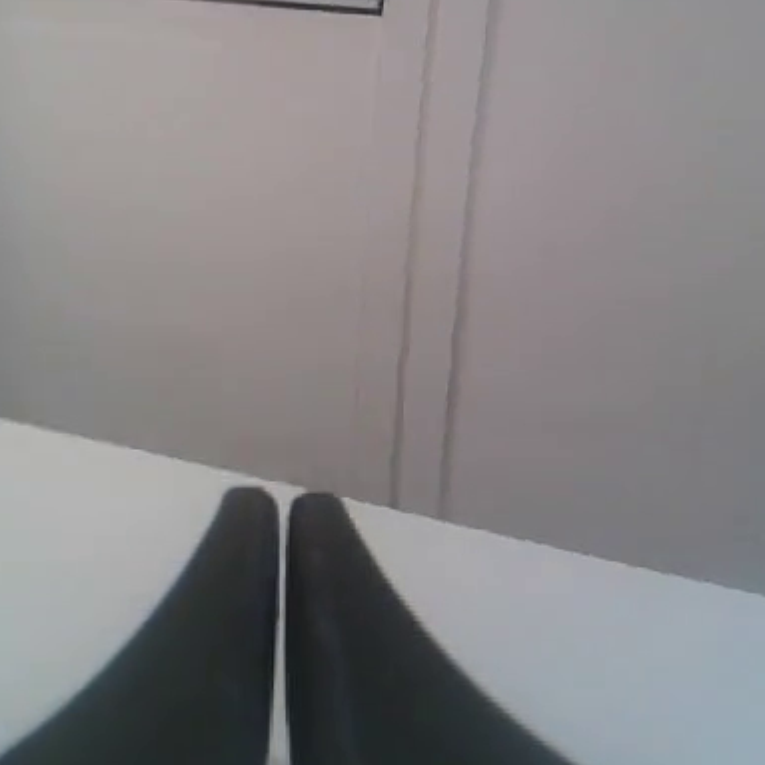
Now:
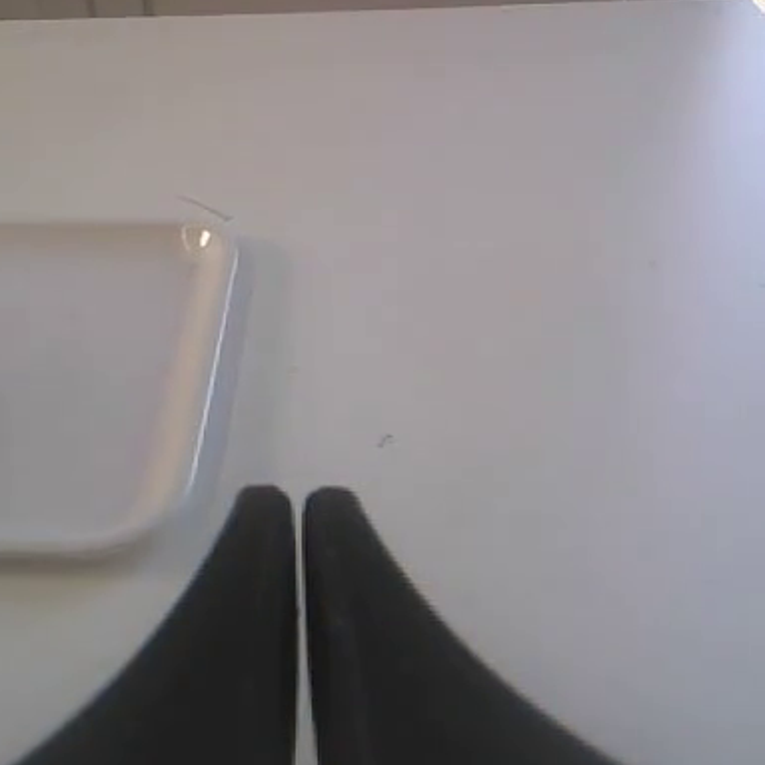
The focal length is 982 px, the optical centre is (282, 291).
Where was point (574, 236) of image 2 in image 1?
out of view
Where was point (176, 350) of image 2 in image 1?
out of view
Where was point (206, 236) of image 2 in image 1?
out of view
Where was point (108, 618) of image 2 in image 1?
out of view
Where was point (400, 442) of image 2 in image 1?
out of view
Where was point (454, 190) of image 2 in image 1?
out of view
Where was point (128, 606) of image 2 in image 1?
out of view
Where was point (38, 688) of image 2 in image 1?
out of view
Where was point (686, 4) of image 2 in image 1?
out of view
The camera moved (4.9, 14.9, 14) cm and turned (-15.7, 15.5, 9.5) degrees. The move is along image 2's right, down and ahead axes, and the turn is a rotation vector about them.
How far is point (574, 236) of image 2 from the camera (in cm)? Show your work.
Match in image 1: out of view, so can't triangulate
Depth by eye ≈ 42.7 cm
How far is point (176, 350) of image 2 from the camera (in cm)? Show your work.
Match in image 1: out of view, so can't triangulate
Depth by eye ≈ 37.1 cm
